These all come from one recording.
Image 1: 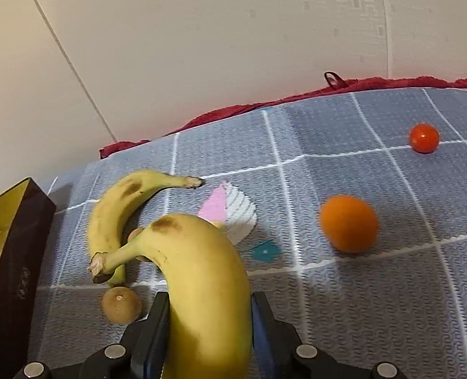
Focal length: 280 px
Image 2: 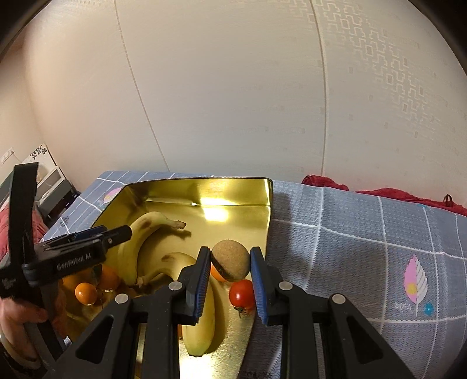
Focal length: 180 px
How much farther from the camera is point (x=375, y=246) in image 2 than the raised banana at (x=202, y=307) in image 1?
6.9cm
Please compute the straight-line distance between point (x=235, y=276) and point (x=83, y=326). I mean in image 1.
14.8cm
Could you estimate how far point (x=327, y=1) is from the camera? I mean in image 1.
24.8cm
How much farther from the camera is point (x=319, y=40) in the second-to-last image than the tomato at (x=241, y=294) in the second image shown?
13.4cm
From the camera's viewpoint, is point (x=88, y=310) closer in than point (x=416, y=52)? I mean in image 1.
yes
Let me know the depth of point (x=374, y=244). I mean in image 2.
16.9cm
